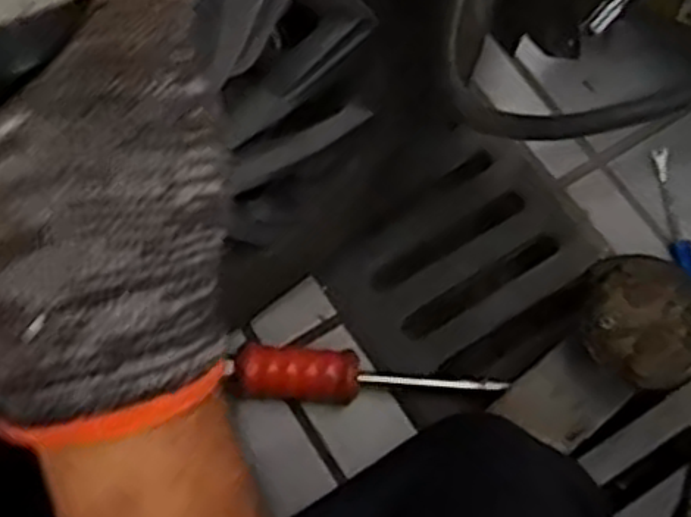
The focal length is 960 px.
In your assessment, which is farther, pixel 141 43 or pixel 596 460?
pixel 596 460

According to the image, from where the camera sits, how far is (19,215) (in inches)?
8.69

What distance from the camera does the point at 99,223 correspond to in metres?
0.228

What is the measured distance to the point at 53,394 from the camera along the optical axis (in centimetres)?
23.7

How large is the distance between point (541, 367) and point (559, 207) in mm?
197

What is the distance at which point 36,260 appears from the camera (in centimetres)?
22.4

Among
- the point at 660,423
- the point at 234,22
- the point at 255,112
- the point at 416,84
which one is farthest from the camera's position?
the point at 660,423

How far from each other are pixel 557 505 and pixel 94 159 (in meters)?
0.373

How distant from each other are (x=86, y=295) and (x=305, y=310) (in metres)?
0.729

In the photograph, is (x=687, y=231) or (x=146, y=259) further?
(x=687, y=231)

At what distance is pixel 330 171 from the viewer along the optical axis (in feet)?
2.592

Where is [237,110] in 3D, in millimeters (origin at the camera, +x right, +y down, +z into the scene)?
(-73, -99, 639)

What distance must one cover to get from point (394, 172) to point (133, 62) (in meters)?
0.649

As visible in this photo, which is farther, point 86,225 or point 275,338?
point 275,338

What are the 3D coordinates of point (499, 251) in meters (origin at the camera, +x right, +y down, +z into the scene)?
(0.158, -0.007, 0.988)

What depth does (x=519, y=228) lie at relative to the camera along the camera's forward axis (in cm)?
99.2

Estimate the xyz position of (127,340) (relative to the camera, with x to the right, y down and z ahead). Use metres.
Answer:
(-0.055, 0.020, 0.242)

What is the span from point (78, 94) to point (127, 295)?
0.051 m

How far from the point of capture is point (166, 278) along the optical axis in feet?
0.810

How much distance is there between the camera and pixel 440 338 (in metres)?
0.964

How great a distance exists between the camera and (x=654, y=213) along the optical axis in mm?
995

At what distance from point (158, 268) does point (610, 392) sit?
0.705 meters

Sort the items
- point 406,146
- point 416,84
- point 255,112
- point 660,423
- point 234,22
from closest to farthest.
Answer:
1. point 234,22
2. point 255,112
3. point 416,84
4. point 406,146
5. point 660,423
